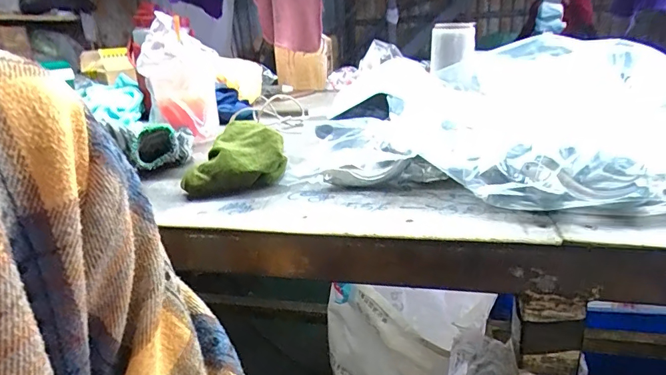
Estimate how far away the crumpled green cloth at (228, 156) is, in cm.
54.8
